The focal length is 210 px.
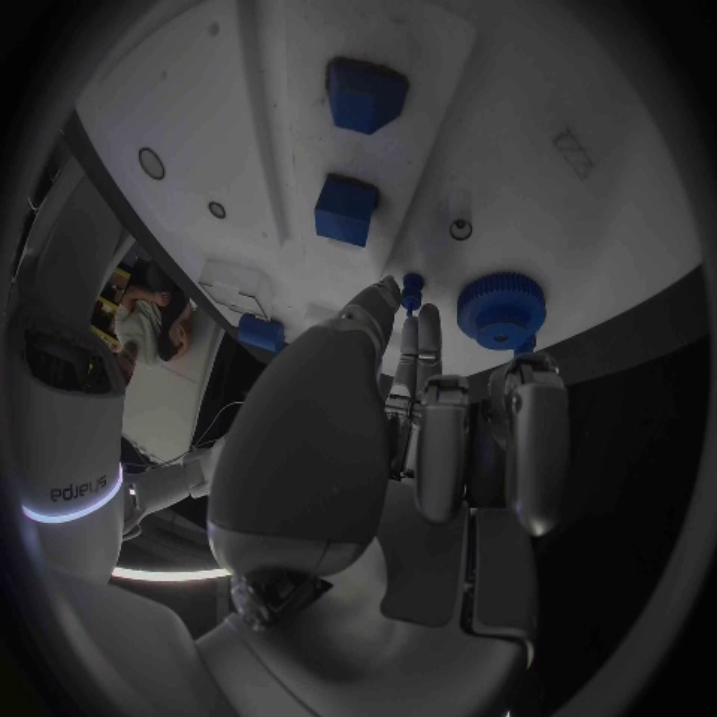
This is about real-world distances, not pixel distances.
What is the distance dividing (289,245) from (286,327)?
15.7 cm

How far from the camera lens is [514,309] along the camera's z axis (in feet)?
0.343

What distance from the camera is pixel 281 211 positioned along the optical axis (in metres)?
0.102

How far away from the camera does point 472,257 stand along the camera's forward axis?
0.329 ft

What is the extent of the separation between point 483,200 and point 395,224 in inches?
1.66

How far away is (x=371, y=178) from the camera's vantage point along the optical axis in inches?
2.79

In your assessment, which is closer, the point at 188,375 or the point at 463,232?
the point at 463,232

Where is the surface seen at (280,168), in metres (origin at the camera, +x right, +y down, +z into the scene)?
(-0.040, -0.075, 0.078)

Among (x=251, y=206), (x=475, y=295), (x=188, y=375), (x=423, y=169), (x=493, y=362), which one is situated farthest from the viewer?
(x=188, y=375)

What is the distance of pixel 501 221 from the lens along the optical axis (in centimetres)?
7.5

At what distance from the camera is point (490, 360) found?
203mm

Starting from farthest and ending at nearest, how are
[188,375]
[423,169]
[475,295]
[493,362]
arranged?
[188,375] > [493,362] > [475,295] > [423,169]

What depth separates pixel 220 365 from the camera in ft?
4.774

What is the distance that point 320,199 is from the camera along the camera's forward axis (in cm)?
7.0

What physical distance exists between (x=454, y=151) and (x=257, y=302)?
17.3 cm

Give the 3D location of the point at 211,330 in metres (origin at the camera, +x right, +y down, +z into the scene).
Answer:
(-1.196, -0.184, 1.367)

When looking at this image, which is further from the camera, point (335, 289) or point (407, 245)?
point (335, 289)

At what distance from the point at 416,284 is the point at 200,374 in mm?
1752

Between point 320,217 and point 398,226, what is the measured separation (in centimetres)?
3.8

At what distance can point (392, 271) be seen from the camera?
13.2cm

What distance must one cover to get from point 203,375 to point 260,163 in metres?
1.745

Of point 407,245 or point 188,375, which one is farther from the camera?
point 188,375

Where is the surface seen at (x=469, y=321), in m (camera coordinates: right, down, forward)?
(0.076, -0.021, 0.133)
